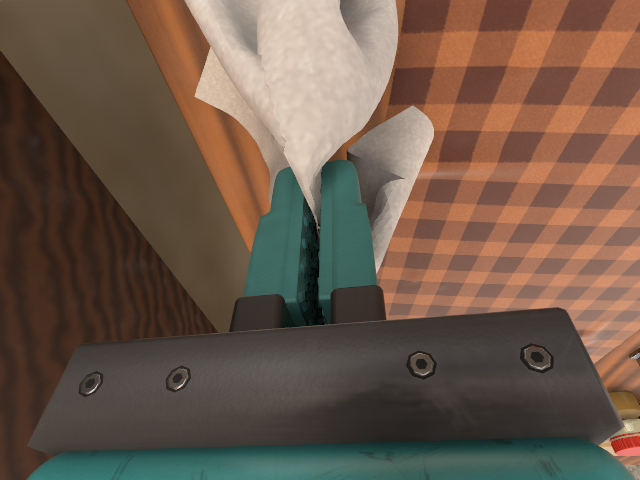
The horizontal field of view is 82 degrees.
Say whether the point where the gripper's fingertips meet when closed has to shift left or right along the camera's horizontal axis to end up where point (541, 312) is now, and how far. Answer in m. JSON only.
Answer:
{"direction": "right", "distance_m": 0.036}

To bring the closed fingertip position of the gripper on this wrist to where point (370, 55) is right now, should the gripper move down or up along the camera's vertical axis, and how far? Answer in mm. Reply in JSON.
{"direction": "up", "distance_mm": 46}

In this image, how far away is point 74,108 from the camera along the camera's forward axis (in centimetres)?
60.2

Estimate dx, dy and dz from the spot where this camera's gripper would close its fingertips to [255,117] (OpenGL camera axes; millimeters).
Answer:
(-48, 76, -132)

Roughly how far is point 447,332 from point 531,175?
307mm

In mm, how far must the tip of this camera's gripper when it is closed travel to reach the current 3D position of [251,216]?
238

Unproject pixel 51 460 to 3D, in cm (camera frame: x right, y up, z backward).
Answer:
(-4.6, -3.7, -6.2)

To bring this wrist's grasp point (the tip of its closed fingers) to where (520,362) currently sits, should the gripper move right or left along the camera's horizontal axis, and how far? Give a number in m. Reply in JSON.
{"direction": "right", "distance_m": 0.030}

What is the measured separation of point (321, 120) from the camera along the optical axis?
0.315ft

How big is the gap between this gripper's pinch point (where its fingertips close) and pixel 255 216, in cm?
23.7

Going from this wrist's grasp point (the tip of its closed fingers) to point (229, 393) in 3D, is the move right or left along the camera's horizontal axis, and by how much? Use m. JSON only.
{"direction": "left", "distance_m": 0.017}

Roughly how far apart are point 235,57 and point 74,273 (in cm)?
34.0

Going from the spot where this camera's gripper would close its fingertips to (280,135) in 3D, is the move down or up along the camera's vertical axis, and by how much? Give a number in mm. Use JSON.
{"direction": "up", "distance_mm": 18}

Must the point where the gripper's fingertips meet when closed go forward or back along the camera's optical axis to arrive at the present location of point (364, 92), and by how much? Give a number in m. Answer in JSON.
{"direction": "back", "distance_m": 0.026}

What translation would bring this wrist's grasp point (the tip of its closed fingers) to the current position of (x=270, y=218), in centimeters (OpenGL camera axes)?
(-1.5, -0.6, 2.9)

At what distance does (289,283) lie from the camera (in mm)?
86

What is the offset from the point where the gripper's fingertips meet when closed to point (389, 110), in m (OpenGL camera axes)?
(0.050, 0.085, -0.143)

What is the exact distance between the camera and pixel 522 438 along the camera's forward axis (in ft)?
0.176

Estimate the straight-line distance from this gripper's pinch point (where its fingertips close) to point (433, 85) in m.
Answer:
0.180

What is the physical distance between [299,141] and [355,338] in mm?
54
